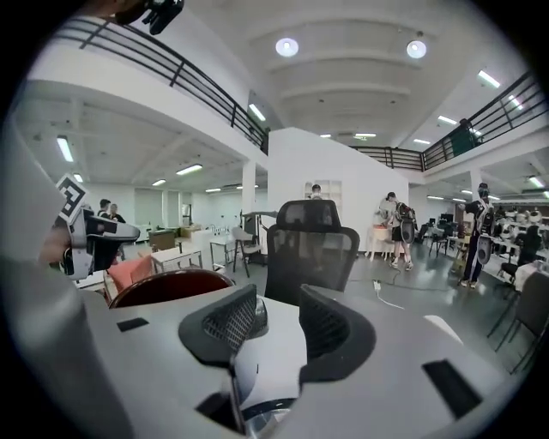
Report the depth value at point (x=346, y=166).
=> approx. 2.97 meters
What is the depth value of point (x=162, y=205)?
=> approx. 4.84 meters
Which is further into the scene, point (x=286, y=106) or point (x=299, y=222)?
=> point (x=286, y=106)
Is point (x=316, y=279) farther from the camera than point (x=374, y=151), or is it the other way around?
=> point (x=374, y=151)
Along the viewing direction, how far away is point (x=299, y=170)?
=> approx. 3.46 meters
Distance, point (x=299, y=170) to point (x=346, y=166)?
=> approx. 1.24 meters
